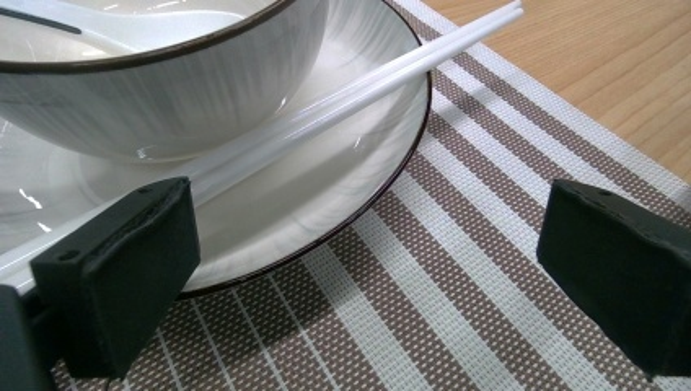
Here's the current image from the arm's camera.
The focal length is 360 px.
Of the two, the point at (237, 149) and the point at (96, 65), the farther is the point at (237, 149).
Along the camera's viewing axis, the point at (173, 235) is 7cm out.
The point at (605, 79) sits deeper in the scene than the point at (624, 334), by 12cm.
